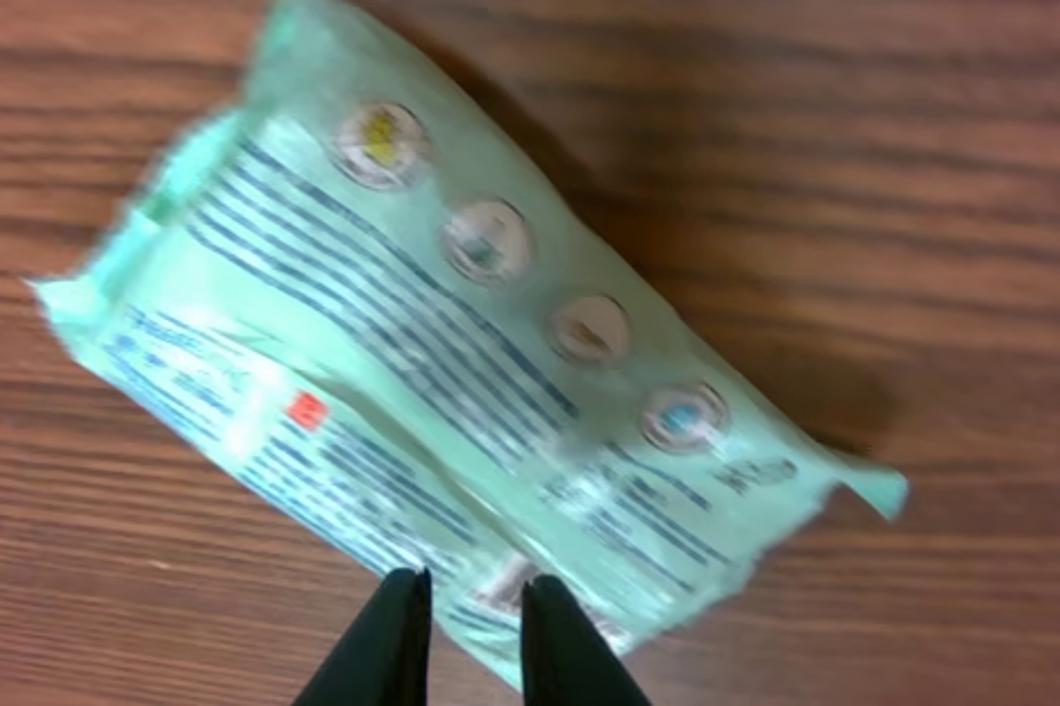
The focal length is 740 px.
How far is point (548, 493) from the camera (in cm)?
11.9
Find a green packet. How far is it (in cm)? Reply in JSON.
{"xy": [348, 298], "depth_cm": 11.0}
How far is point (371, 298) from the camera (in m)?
0.109
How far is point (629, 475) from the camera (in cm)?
11.7
